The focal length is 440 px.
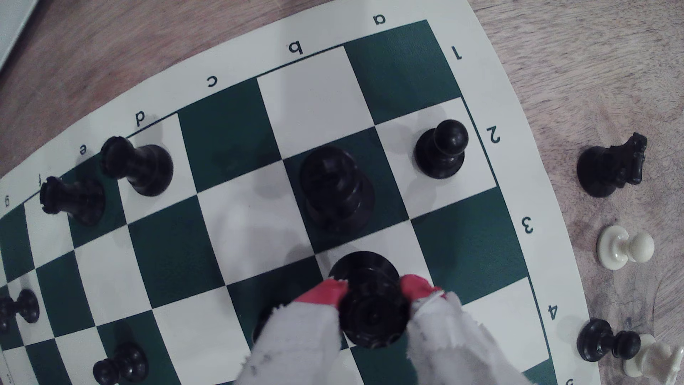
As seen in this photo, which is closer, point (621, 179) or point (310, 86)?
point (621, 179)

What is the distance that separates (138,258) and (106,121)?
0.07 meters

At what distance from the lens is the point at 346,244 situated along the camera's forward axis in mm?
161

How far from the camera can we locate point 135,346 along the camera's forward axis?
15.5 cm

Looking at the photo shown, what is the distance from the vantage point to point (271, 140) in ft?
0.54

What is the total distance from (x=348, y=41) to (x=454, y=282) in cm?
10.4

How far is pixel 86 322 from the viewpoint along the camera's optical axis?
0.522ft

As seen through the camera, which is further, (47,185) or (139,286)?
(139,286)

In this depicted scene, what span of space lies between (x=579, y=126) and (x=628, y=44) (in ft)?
0.21

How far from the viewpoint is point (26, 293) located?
15.5 centimetres

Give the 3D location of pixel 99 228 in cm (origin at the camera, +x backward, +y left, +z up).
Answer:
(-16.4, 11.6, -1.2)

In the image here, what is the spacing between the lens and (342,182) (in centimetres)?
10.9

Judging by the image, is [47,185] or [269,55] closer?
[47,185]

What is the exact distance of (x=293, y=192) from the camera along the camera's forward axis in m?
0.16

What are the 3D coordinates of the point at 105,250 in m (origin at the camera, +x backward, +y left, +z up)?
(-0.162, 0.112, -0.021)

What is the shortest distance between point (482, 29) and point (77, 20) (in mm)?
217

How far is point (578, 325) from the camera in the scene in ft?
0.51

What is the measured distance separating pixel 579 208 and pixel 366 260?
9.2 cm

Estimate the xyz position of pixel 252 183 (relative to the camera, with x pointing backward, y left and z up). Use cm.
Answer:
(-16.4, 4.1, 0.7)

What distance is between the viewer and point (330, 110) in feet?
0.54
